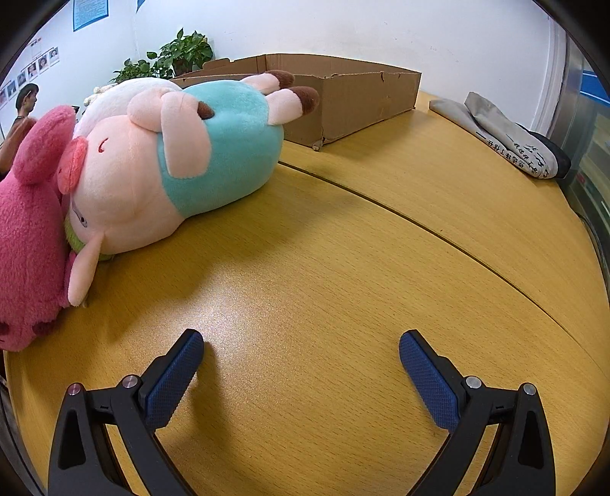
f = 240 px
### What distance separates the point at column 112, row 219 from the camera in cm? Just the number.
10.6

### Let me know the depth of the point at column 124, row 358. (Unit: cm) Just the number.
10.2

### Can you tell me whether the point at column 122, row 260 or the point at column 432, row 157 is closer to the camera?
point at column 122, row 260

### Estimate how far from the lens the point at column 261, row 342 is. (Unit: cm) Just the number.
11.4

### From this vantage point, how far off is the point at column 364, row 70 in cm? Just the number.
34.5

